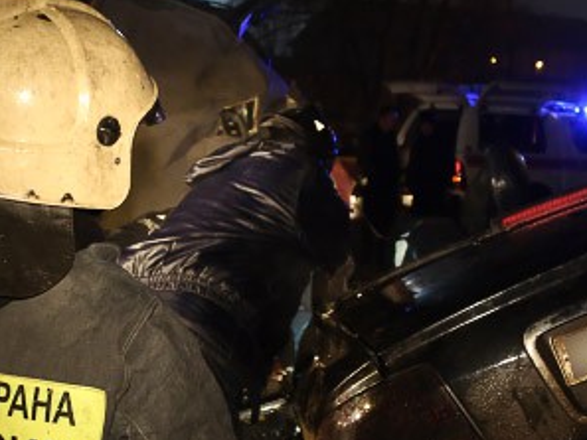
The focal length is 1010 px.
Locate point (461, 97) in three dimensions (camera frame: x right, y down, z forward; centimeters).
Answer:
(226, -164, 1369)

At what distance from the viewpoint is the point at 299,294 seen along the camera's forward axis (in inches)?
132

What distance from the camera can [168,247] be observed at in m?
3.24

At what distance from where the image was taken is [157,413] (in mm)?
1722

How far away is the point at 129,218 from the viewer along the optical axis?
473 cm

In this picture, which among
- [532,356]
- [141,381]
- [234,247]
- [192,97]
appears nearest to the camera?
[141,381]

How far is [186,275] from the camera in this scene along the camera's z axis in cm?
311

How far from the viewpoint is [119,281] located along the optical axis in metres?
1.83

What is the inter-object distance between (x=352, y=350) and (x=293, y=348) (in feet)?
3.60

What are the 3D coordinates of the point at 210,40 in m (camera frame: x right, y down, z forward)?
(-0.37, -0.79, 4.52)

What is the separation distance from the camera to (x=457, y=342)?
2.45 meters

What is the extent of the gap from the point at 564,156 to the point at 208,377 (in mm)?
11028

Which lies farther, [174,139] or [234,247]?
[174,139]

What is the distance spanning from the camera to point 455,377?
7.89 feet

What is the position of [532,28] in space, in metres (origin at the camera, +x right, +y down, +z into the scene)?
(8.51, -6.79, 36.24)

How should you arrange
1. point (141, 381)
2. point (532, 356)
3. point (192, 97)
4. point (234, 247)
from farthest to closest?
point (192, 97) → point (234, 247) → point (532, 356) → point (141, 381)

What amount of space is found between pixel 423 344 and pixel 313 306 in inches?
50.5

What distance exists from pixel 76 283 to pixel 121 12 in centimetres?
298

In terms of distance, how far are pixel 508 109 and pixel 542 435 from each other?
10.6m

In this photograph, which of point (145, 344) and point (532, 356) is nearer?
point (145, 344)

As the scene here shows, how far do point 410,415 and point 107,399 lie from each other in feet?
3.12

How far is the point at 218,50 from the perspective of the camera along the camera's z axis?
452cm

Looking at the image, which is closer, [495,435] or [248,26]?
[495,435]
